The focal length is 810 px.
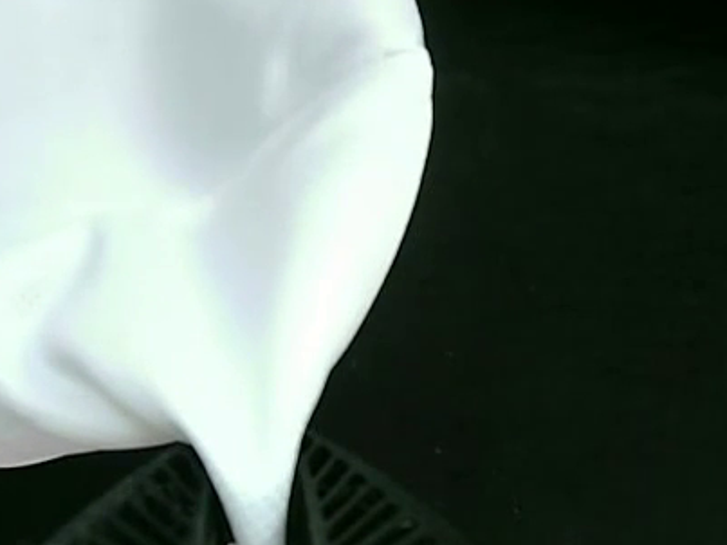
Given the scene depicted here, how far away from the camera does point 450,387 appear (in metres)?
0.213

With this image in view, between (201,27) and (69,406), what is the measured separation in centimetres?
7.9

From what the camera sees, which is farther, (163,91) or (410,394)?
(410,394)

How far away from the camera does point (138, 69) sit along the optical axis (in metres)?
0.164

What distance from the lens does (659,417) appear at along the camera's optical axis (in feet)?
0.731

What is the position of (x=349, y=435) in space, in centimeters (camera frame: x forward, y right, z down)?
(20.8, -0.4, 4.2)

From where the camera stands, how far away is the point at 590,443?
8.67 inches

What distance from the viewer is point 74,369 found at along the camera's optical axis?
13.3 cm

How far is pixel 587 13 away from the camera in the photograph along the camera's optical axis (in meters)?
0.215

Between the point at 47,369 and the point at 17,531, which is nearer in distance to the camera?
the point at 47,369

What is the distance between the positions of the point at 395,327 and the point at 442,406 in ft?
0.081

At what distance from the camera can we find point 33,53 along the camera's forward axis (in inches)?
6.35

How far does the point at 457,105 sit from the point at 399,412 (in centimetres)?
8.0

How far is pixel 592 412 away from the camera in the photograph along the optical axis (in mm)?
220

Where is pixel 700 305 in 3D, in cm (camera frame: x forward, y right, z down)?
(22.3, 9.0, 0.9)

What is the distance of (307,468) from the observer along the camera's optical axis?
0.115 metres

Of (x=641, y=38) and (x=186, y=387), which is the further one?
(x=641, y=38)

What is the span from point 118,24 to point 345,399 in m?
0.103

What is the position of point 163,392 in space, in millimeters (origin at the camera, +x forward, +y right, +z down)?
(128, -32, 19)

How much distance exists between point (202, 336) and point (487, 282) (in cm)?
9.8

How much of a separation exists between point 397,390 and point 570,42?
9.9cm
